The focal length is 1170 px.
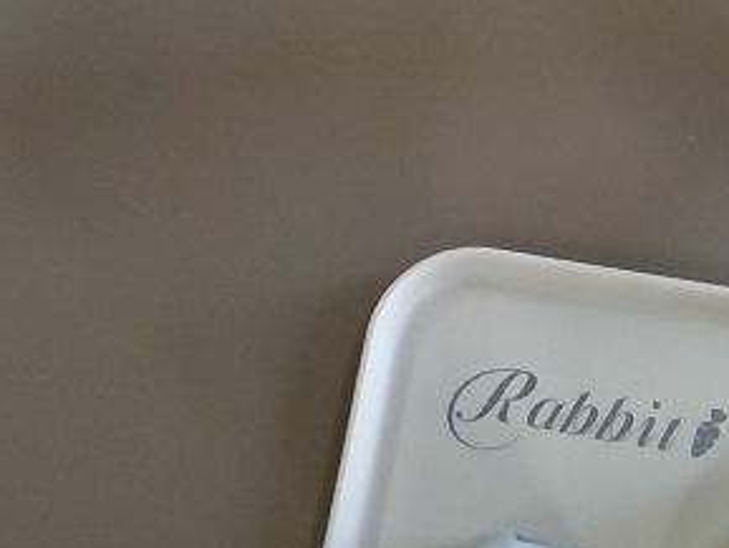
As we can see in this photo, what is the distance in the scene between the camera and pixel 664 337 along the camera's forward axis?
1.217ft

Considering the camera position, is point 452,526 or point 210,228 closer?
point 452,526

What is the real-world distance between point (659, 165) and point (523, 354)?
7.9 centimetres

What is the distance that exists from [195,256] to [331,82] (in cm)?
7.6

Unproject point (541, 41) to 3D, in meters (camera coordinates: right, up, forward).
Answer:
(0.061, 0.080, 0.401)

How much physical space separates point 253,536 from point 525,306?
0.115 metres

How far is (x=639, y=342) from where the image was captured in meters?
0.372

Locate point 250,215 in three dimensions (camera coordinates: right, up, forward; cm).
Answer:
(-3.8, 2.0, 40.0)

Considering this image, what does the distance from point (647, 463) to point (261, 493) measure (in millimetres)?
124

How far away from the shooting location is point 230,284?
39.6 cm

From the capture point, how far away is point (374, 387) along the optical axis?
0.377m

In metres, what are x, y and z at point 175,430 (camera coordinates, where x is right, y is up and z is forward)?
(-0.062, -0.052, 0.386)

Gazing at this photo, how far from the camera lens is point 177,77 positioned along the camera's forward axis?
41.5cm

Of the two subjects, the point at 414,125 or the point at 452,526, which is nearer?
the point at 452,526

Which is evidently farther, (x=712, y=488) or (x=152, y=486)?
(x=152, y=486)

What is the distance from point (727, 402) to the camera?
364 mm

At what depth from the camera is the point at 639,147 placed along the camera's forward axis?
38.8cm

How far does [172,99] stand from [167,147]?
0.057ft

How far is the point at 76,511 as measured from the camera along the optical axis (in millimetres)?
385

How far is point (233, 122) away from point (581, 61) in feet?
0.398

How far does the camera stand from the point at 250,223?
0.399m
